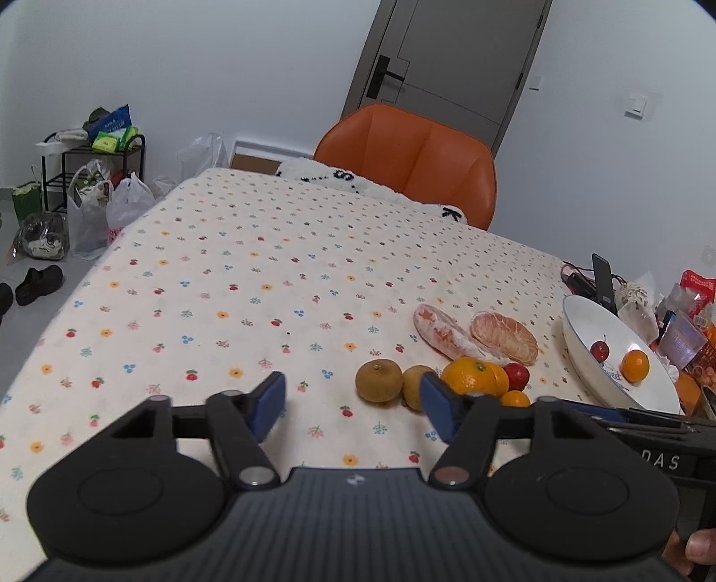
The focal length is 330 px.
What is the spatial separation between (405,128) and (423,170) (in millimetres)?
127

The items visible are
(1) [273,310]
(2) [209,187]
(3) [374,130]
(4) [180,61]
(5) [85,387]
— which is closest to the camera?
(5) [85,387]

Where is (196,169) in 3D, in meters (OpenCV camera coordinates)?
(-0.714, -0.583, 1.287)

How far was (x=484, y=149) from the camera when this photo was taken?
0.759 m

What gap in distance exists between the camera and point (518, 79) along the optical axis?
4.522ft

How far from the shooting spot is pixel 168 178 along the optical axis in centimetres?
142.8

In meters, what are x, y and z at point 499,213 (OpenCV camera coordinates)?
(0.748, -0.444, 1.579)

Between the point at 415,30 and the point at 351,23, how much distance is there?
0.312m

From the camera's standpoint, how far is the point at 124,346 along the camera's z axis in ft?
0.521

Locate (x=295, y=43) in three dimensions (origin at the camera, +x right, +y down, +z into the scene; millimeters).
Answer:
(-288, -1214, 1216)

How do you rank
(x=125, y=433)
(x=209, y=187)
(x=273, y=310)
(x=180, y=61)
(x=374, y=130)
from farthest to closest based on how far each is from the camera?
(x=180, y=61) > (x=374, y=130) > (x=209, y=187) > (x=273, y=310) > (x=125, y=433)

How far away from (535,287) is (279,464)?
426 millimetres

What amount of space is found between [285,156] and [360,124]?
877 millimetres

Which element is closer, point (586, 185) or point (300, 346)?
point (300, 346)

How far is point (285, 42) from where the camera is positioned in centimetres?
120.7

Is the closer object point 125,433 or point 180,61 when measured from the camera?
point 125,433

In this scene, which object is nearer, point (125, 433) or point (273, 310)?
point (125, 433)

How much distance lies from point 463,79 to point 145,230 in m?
1.732

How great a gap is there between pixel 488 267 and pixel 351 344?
0.285 m

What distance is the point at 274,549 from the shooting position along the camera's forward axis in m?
0.040

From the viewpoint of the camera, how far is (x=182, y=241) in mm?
263

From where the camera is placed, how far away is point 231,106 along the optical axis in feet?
4.467

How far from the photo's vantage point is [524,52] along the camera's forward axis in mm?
1280
